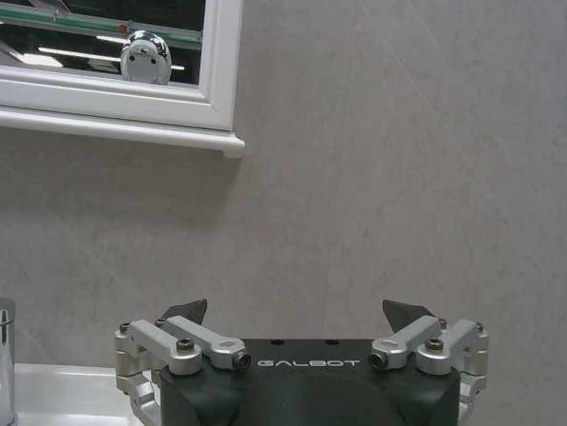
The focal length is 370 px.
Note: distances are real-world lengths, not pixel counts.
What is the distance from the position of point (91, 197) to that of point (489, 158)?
2.212 ft

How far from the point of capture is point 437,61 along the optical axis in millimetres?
636

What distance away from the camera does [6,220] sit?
1.860ft

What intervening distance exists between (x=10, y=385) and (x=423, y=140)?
74.9 cm

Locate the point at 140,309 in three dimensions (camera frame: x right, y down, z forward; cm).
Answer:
(-23.9, 16.1, 61.0)

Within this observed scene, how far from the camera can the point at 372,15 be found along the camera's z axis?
0.614m

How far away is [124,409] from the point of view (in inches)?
23.32

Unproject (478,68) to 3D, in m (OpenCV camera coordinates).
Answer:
(0.333, -0.247, 0.646)

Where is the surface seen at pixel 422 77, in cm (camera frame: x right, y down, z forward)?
(23.3, -22.8, 63.4)

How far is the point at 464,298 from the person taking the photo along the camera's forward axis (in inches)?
26.73

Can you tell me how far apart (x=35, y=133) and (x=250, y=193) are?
34.1 cm

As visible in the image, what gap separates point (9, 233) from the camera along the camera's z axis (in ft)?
1.867

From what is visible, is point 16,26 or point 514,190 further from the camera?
point 514,190

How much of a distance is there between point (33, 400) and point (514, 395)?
84.8cm

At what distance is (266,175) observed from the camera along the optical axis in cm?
61.5

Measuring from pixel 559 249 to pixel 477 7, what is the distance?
1.498ft

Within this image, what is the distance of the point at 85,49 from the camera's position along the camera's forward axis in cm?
51.8

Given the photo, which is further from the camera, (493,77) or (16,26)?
(493,77)

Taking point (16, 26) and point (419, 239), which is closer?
point (16, 26)

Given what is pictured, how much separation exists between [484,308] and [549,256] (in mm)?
154

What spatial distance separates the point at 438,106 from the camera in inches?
25.28
